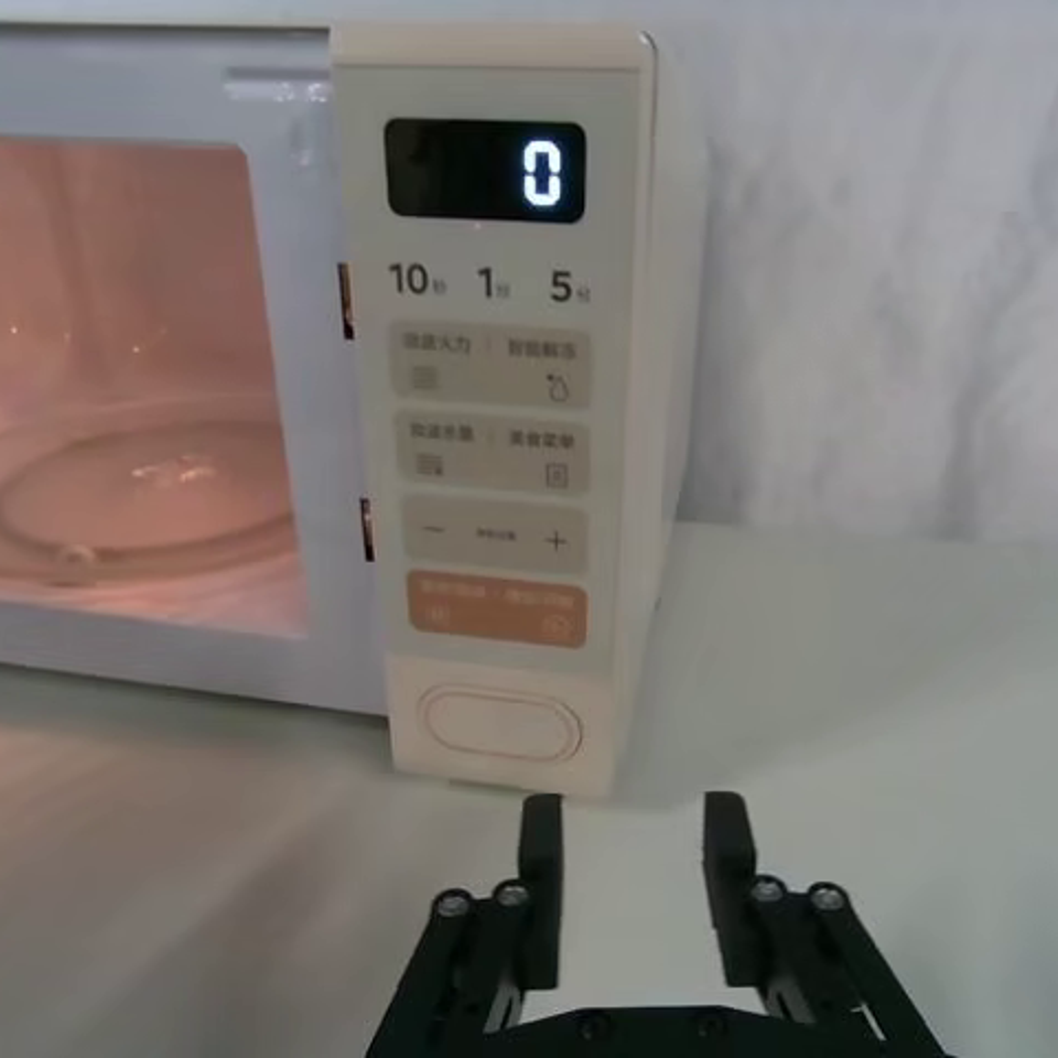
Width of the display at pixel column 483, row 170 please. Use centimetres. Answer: about 2.4 cm
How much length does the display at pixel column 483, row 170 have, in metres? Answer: about 0.052 m
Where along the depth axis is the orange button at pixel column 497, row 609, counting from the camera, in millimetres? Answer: about 277 mm
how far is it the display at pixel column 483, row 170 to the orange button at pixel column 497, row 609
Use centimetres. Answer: about 12.9 cm
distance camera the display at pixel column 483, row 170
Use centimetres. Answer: about 22.0 cm
